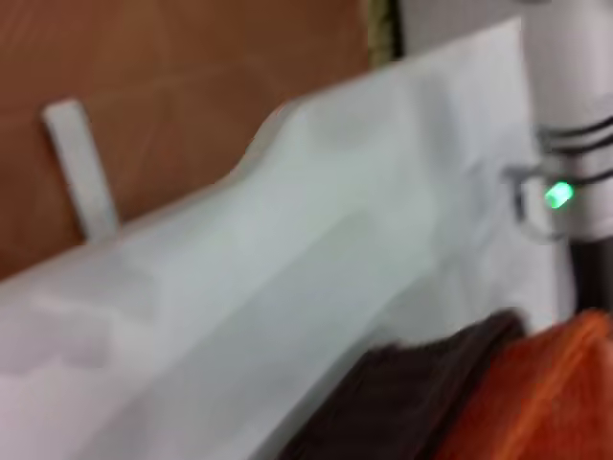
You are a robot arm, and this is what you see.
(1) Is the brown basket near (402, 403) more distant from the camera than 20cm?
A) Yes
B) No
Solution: A
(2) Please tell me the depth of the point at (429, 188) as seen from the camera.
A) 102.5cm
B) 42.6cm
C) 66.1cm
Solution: B
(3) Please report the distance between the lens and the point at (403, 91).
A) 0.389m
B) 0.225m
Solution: A
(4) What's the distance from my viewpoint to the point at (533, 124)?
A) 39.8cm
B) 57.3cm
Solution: B
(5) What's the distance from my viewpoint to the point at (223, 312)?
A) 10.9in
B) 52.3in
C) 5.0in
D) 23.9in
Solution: A
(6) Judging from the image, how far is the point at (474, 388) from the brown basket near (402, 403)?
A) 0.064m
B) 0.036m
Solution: B
